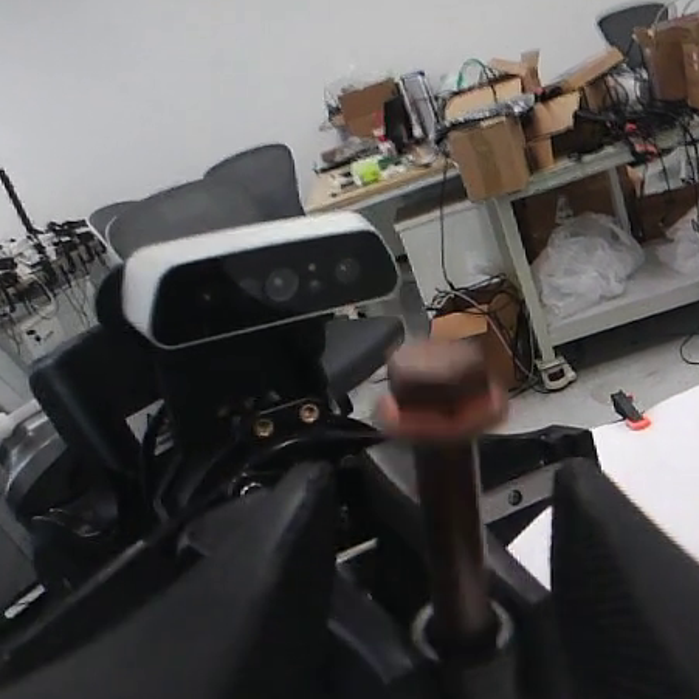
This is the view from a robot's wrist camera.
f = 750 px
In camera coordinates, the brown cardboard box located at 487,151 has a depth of 208 centimetres.
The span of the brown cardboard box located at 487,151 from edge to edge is 19 centimetres.
